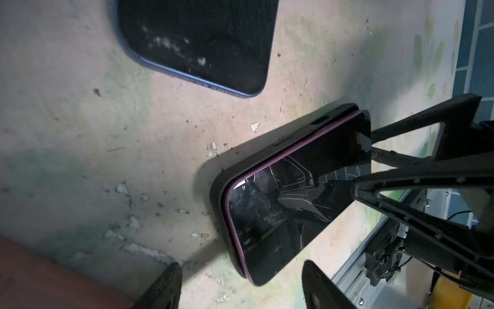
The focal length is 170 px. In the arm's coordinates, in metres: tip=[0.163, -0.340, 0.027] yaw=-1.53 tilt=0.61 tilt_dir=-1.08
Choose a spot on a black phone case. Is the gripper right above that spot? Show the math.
Black phone case: pixel (225, 180)
Going straight down, the gripper lands at: (226, 254)
Error right in the image: about -0.001 m
Error up in the image: about 0.044 m
Image right, in the arm's axes = (cos(yaw), sin(yaw)) = (cos(-1.53), sin(-1.53)) = (0.041, -0.999)
Image up, in the arm's axes = (-sin(yaw), cos(yaw)) = (0.999, 0.041)
Move = error right * image right + error up * image up = -0.001 * (0.041, -0.999) + 0.044 * (0.999, 0.041) = (0.044, 0.003) m
New position = tip + move = (0.163, -0.340) + (0.044, 0.003) = (0.207, -0.337) m
Distance to move = sqrt(0.044^2 + 0.003^2) = 0.044 m
Lined up (within 0.02 m)? 0.044 >= 0.02, so no
